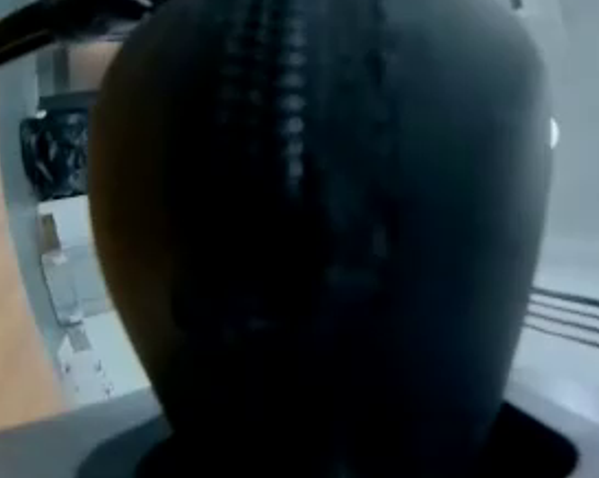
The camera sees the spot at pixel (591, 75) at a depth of 2.571 m.
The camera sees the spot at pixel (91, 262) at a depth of 2.605 m.
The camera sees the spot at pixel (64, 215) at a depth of 2.583 m.
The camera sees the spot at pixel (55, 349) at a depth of 2.480 m.
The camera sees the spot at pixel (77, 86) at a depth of 2.714 m.
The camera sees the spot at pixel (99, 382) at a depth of 2.662 m.
